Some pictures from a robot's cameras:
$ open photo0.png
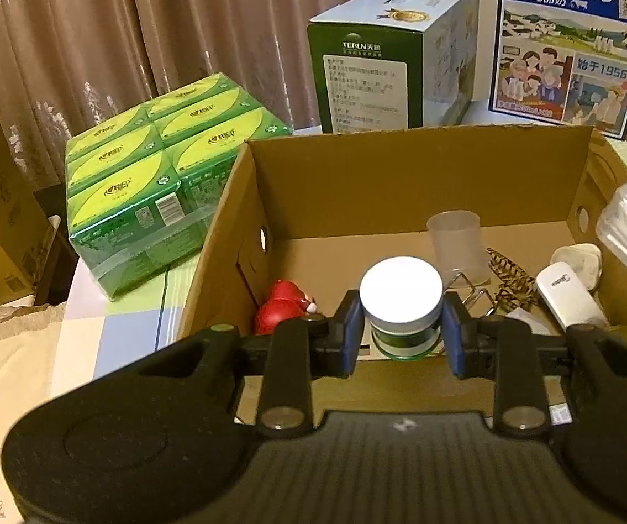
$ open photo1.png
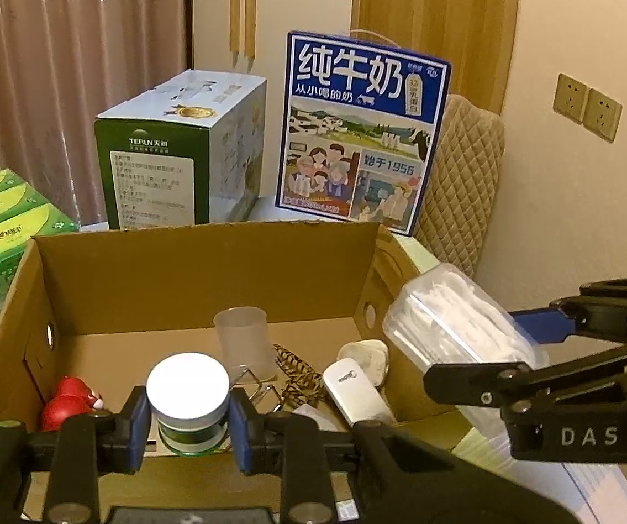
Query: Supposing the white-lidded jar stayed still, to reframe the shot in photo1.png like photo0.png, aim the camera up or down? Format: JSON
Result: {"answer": "down"}
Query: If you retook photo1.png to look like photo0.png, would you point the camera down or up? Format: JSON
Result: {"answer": "down"}
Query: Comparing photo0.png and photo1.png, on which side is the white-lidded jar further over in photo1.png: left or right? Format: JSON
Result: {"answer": "left"}
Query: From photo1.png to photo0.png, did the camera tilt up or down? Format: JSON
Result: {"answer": "down"}
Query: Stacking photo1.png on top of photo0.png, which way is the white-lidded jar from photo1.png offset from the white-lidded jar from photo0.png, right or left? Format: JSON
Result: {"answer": "left"}
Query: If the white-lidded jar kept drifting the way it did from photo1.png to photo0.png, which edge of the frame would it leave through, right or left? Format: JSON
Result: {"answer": "right"}
